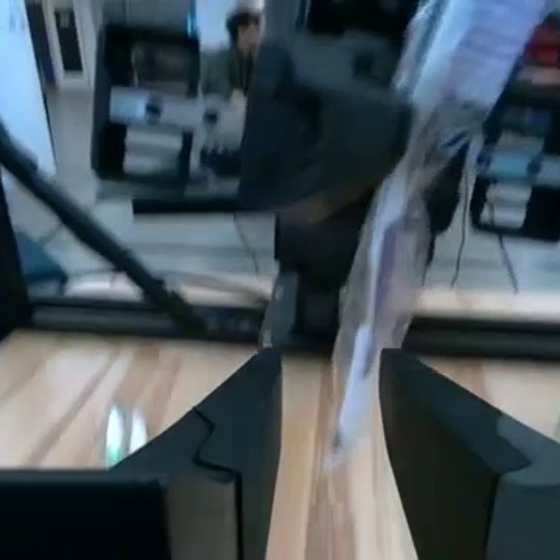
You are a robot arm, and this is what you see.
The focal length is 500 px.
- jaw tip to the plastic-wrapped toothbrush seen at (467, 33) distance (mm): 71
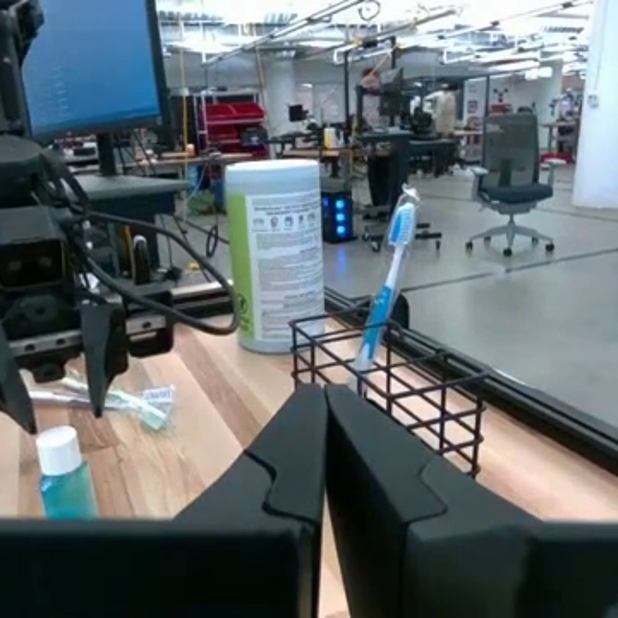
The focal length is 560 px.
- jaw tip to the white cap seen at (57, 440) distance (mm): 227
